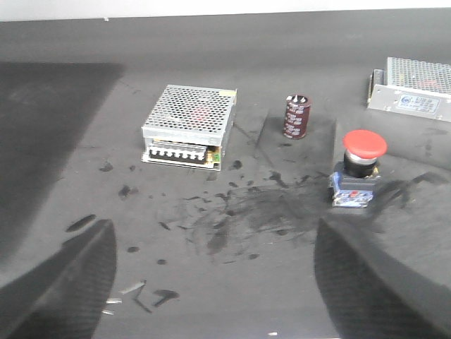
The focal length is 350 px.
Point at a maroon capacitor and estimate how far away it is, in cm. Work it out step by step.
Location: (297, 113)
Edges: (294, 139), (299, 94)
Span in pixels = √((299 - 294)² + (139 - 94)²) = 45 px
True span ≈ 5.7 cm
Distance = focal length × true span / span in pixels = 350 × 5.7 / 45 = 44.3 cm
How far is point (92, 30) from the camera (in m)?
0.76
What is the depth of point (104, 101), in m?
0.54
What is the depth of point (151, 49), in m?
0.68
